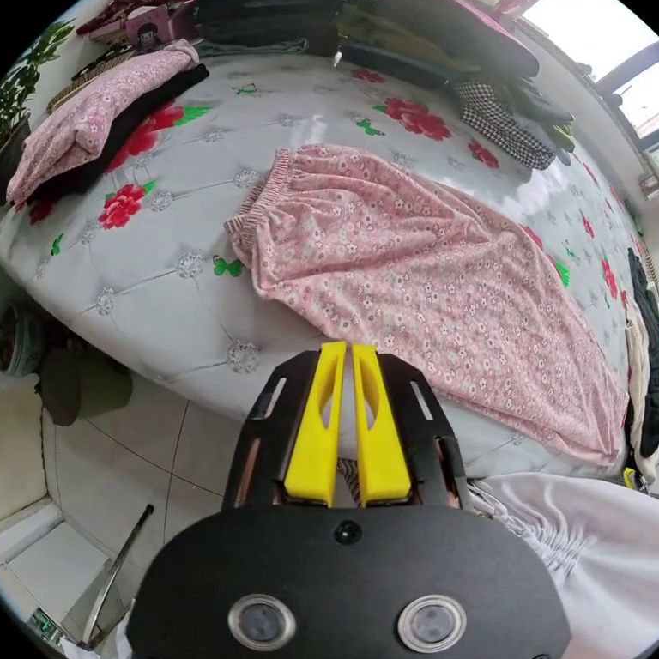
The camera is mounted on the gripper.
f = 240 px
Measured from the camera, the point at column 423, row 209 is 0.27 m away.
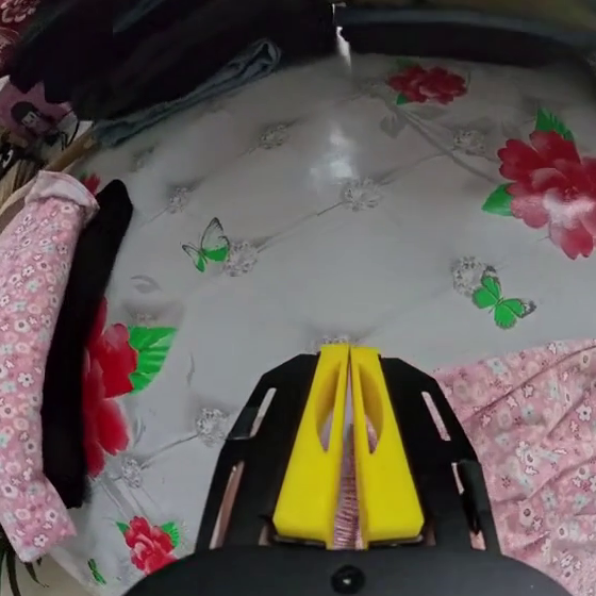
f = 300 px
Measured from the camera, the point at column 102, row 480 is 0.24 m away.
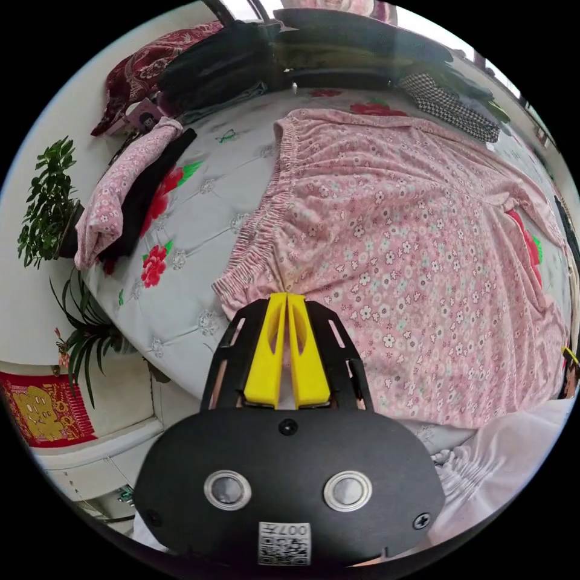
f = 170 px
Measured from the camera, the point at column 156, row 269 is 0.22 m away.
